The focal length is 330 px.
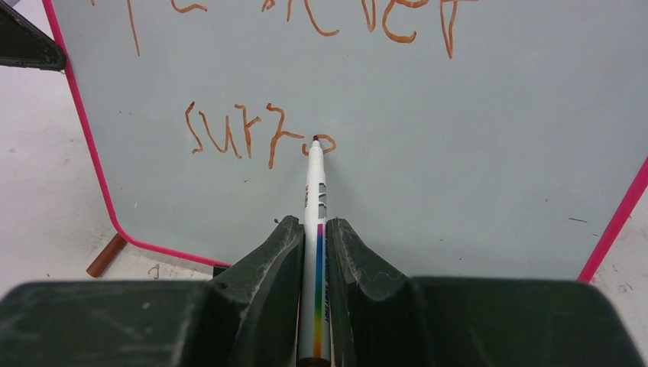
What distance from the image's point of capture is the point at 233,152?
8.74 inches

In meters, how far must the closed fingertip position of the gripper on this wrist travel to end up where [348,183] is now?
0.066

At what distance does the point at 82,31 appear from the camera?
20.9 cm

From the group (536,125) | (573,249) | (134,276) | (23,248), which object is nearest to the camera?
(536,125)

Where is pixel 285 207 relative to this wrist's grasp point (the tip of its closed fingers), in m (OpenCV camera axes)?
(-0.022, -0.001, 0.083)

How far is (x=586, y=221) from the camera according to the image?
0.599ft

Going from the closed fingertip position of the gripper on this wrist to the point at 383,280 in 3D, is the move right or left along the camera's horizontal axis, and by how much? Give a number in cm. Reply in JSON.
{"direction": "right", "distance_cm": 1.7}

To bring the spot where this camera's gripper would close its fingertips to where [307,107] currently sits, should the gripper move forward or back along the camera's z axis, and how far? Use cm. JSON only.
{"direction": "forward", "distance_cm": 4.4}

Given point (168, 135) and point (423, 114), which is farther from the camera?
point (168, 135)

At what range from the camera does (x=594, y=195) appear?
0.175 metres

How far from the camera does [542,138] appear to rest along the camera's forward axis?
16.9 centimetres

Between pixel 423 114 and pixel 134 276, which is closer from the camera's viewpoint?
pixel 423 114

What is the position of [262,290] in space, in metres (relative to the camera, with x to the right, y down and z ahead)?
(-0.012, 0.022, 0.068)

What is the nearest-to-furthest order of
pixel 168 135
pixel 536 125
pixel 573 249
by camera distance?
pixel 536 125 < pixel 573 249 < pixel 168 135

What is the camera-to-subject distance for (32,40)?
0.685 feet

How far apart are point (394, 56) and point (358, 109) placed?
3.4cm

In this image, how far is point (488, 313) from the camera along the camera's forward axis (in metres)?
0.030

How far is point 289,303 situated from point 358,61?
13.4 cm

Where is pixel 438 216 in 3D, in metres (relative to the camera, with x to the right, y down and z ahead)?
(0.072, 0.021, 0.204)

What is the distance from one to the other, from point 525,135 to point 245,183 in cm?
17.2

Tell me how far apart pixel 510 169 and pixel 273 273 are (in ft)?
0.506

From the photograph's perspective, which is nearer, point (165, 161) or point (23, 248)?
point (165, 161)

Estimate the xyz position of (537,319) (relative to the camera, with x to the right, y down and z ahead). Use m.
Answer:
(0.020, 0.012, 0.030)

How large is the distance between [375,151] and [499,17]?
0.088m

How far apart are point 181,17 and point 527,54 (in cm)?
18.3

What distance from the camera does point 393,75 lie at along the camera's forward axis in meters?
0.173

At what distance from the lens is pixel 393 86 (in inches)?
6.92
